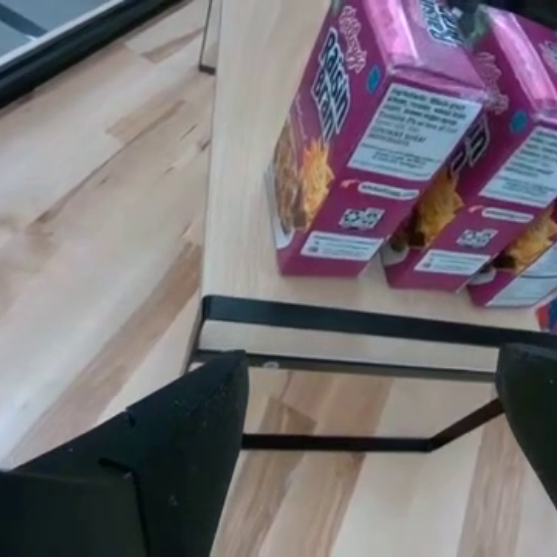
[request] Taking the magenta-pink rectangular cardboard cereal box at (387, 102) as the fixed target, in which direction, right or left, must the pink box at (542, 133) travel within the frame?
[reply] Left.
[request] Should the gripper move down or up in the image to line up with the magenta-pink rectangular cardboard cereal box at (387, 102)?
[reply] Up.
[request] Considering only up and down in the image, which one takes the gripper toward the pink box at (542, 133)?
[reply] Up.
